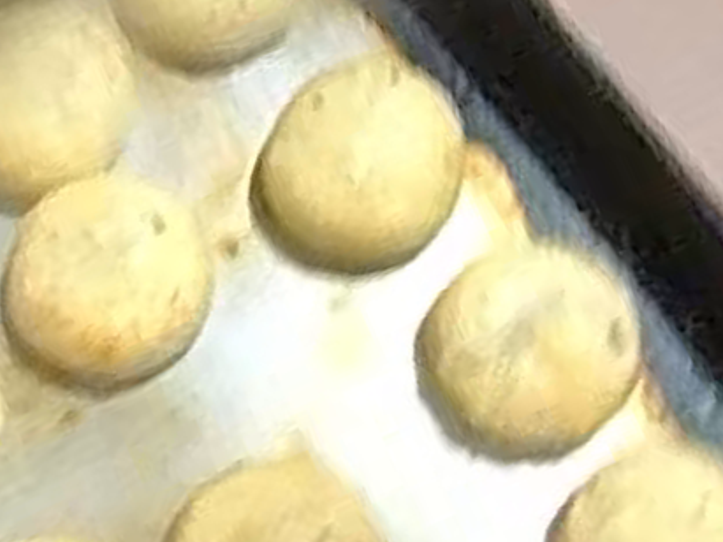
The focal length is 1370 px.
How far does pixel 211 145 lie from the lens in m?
0.474

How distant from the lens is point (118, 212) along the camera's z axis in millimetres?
448

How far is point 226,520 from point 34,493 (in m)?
0.072

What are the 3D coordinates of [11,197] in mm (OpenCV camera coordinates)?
(-117, -24, 455)

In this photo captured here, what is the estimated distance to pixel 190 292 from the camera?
0.447 metres

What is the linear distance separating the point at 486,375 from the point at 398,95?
9.8 centimetres

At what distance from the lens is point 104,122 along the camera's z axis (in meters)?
0.460

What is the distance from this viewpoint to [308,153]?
1.493ft

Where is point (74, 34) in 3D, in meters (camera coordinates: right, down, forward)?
(-0.099, -0.082, 0.465)

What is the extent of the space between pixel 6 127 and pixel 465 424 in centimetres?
18.0

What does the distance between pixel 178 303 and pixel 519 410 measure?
0.371 feet

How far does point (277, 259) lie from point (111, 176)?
6.3cm

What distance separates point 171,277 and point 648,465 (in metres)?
0.160

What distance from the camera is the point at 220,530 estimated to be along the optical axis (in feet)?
1.380

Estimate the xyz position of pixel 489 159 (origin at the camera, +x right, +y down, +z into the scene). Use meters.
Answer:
(0.045, -0.039, 0.480)

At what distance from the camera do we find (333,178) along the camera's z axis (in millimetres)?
452

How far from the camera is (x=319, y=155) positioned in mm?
454

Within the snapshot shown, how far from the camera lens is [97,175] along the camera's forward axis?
45.1 cm
